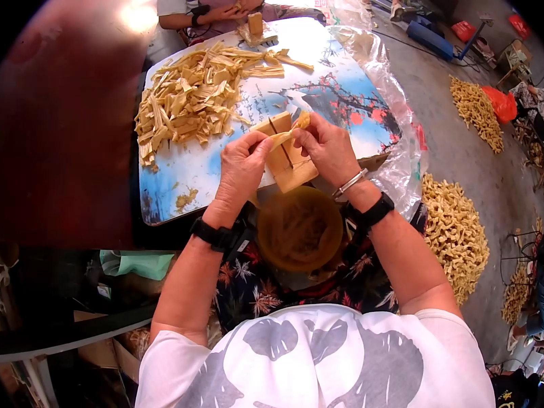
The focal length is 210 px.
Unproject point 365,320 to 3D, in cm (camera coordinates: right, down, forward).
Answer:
(14.0, 17.0, 25.3)

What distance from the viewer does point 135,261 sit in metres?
0.540

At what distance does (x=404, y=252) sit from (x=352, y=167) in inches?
5.51

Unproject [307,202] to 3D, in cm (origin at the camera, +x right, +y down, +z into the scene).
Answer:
(12.8, -0.6, 75.2)

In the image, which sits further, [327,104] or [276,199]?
[276,199]

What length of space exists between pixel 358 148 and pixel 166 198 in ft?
1.308

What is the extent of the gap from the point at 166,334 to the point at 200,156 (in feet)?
1.110

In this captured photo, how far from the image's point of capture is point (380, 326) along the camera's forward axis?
8.61 inches

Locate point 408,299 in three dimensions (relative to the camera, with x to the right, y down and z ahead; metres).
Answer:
(0.212, 0.143, 0.249)

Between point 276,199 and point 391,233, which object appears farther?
point 276,199

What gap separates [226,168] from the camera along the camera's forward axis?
0.946 feet

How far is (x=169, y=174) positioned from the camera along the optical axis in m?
0.409

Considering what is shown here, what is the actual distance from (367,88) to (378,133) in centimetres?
13.0

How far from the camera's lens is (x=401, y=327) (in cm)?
18.8

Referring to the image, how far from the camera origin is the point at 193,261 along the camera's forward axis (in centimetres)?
26.3

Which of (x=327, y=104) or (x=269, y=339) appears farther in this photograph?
(x=327, y=104)

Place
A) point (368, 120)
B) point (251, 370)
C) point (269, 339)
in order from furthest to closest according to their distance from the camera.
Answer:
point (368, 120), point (269, 339), point (251, 370)

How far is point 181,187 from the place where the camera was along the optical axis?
0.398 metres

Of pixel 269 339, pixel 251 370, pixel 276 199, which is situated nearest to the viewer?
pixel 251 370

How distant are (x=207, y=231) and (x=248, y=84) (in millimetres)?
363

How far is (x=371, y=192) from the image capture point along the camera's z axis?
0.851 ft

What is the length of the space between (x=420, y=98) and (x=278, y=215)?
41.84 inches

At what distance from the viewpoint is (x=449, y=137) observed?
0.796 metres
